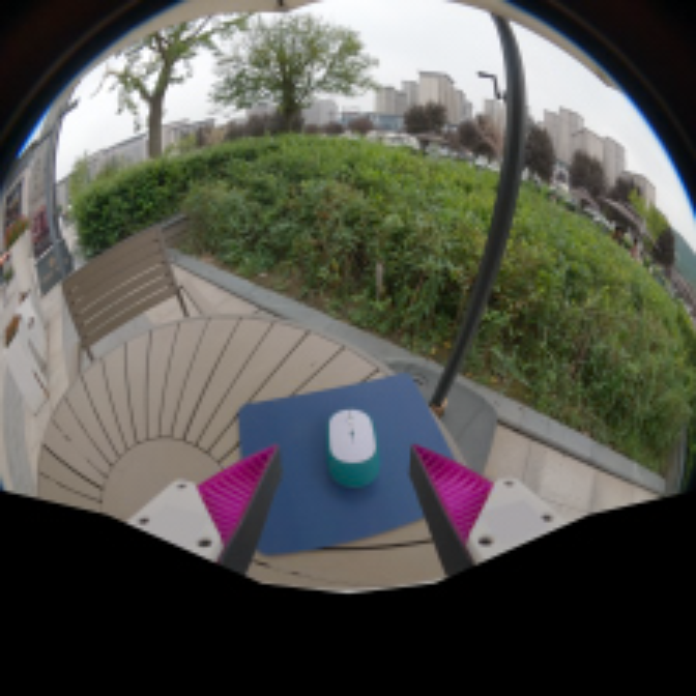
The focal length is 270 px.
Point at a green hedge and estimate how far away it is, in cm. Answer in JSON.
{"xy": [573, 330], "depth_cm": 109.3}
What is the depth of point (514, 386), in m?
1.266
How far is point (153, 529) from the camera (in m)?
0.060
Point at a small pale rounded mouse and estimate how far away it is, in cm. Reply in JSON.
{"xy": [352, 458], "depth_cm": 26.5}
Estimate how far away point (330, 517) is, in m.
0.250
